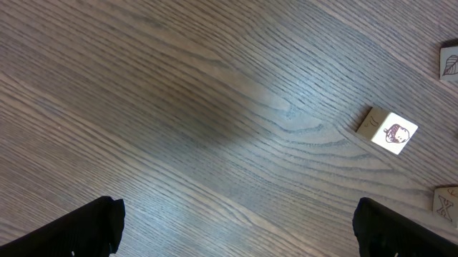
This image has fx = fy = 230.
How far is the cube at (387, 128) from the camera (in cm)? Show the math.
Physical span ≈ 3.0 cm
Edges: (379, 144), (395, 114)
Apparent span = √((395 - 379)² + (144 - 114)²) = 34 px
Depth = focal length · physical span / apparent span = 230 · 3.0 / 34 = 20.3 cm
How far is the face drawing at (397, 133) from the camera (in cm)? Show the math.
Physical span ≈ 2.0 cm
Edges: (386, 133), (408, 133)
Apparent span = 408 - 386 = 22 px
Depth = focal length · physical span / apparent span = 230 · 2.0 / 22 = 20.9 cm
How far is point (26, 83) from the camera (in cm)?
23.0
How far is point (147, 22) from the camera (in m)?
0.22
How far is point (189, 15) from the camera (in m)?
0.21
